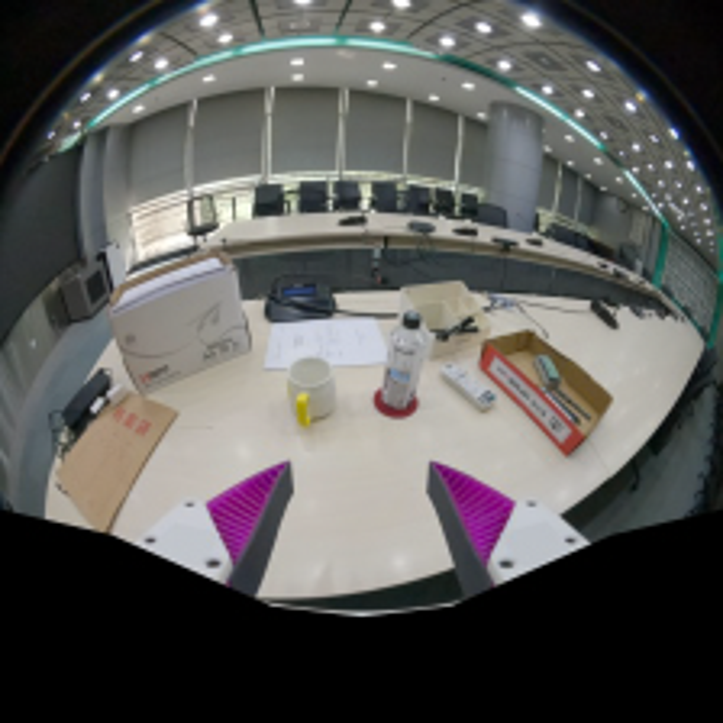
**Question:** Can you see a white box? True or false?
**Answer:** True.

**Question:** The spot at pixel (469, 162) is how far from the camera? Report lengths in metres. Just the number.
**Answer:** 4.76

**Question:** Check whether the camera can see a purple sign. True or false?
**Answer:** False.

**Question:** Can you see a white cup? True or false?
**Answer:** True.

**Question:** Locate a pale table with one point. If it isn't there, say "NOT_FOUND".
**Answer:** (356, 485)

